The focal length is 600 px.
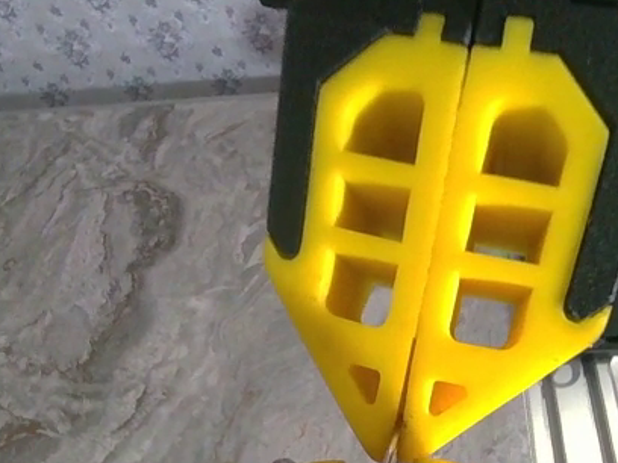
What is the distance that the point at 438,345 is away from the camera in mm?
84

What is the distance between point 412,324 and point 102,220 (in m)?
0.535

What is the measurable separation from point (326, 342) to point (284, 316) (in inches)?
14.73

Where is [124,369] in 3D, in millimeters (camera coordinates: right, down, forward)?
(-137, 104, 453)

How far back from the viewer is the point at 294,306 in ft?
0.295

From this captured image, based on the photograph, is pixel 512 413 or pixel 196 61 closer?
pixel 512 413

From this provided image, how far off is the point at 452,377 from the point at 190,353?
0.391m

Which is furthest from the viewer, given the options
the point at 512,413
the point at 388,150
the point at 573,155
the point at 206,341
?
the point at 206,341

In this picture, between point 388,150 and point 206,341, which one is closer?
point 388,150

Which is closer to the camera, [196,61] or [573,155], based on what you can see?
[573,155]

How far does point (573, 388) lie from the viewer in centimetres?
37.4

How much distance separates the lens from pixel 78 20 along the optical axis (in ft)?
2.409

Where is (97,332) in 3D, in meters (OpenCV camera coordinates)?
(-0.166, 0.080, 0.484)

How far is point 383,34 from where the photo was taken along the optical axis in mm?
83

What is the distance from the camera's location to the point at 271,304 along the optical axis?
0.470 metres

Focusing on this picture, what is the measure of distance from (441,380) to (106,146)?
63.0 centimetres

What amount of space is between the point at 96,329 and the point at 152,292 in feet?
0.167

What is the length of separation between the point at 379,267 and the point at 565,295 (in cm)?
2.7

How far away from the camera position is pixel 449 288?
0.082 m

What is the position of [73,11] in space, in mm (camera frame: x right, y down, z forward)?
(-268, -252, 727)

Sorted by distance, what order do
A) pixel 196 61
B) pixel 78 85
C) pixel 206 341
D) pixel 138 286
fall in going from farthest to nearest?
pixel 78 85
pixel 196 61
pixel 138 286
pixel 206 341

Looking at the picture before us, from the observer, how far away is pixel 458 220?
0.081m

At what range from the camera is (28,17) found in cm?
74.0
